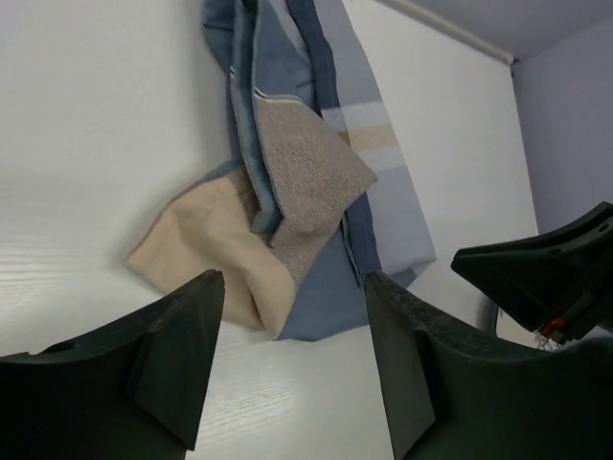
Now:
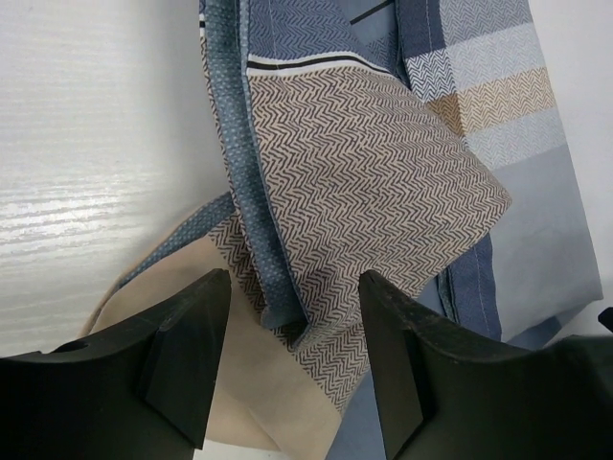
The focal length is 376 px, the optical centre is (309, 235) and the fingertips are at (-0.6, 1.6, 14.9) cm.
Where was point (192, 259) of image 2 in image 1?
[218, 186]
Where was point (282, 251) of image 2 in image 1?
[270, 183]
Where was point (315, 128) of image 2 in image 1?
[285, 127]
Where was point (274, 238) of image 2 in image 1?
[264, 177]
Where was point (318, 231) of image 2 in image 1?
[286, 174]
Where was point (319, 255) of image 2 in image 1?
[287, 188]
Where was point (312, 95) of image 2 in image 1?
[282, 113]
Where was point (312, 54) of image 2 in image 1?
[281, 94]
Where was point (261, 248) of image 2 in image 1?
[260, 180]
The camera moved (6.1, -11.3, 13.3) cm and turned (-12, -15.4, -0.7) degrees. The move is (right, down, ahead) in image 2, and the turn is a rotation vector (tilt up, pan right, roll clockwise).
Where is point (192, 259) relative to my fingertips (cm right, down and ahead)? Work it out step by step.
Match in image 1: (218, 186)
Lens distortion: small
With the camera's turn undone = (218, 186) rotated by (12, 15.4, 0.7) degrees = (320, 104)
Disparity in y = 104 − 259 = -155 px
Pixels from centre = 104 − 235 = -131 px
Depth = (focal length × move down − pixels from centre × move ahead) ÷ disparity = (376 × (-11.3) − (-131) × 13.3) ÷ (-155) = (-4248.8 − (-1742.3)) ÷ (-155) = -2506.5 ÷ (-155) = 16.2 cm
Right of the camera = (x − centre x) × depth ÷ focal length = (192 − 309) × 16.2 ÷ 376 = -5.0 cm
Down from the camera = (y − centre y) × depth ÷ focal length = (259 − 235) × 16.2 ÷ 376 = 1.0 cm
From the fingertips = (right, down, depth) − fingertips = (-5.0, 1.0, 16.2) − (-0.6, 1.6, 14.9) = (-4.4, -0.6, 1.3) cm
Between the fingers? maybe
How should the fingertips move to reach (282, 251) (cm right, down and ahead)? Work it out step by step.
Match in image 1: (270, 183)
Lens distortion: small
With the camera's turn undone = (270, 183) rotated by (12, 15.4, 0.7) degrees = (374, 98)
Disparity in y = 98 − 251 = -153 px
Pixels from centre = 98 − 235 = -137 px
Depth = (focal length × move down − pixels from centre × move ahead) ÷ disparity = (376 × (-11.3) − (-137) × 13.3) ÷ (-153) = (-4248.8 − (-1822.1)) ÷ (-153) = -2426.7 ÷ (-153) = 15.9 cm
Right of the camera = (x − centre x) × depth ÷ focal length = (282 − 309) × 15.9 ÷ 376 = -1.1 cm
Down from the camera = (y − centre y) × depth ÷ focal length = (251 − 235) × 15.9 ÷ 376 = 0.7 cm
From the fingertips = (right, down, depth) − fingertips = (-1.1, 0.7, 15.9) − (-0.6, 1.6, 14.9) = (-0.5, -0.9, 1.0) cm
Between the fingers? maybe
